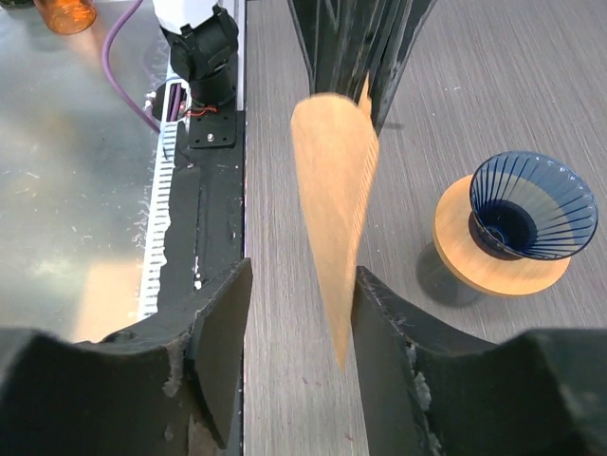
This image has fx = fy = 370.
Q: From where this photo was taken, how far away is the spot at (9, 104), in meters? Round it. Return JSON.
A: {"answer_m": 0.60}
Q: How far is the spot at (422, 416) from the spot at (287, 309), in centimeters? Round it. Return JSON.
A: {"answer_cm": 39}
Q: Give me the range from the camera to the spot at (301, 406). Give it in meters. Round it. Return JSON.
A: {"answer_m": 0.41}
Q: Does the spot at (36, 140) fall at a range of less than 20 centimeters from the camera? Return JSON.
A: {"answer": false}
